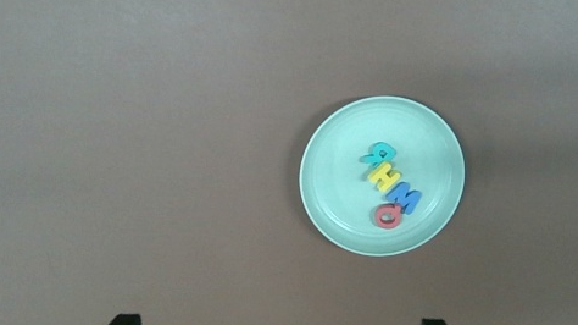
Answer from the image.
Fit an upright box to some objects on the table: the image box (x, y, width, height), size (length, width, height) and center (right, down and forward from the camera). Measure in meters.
1. light turquoise plate: [299, 97, 166, 160]; [0.196, 0.194, 0.019]; [0.114, 0.018, 0.582] m

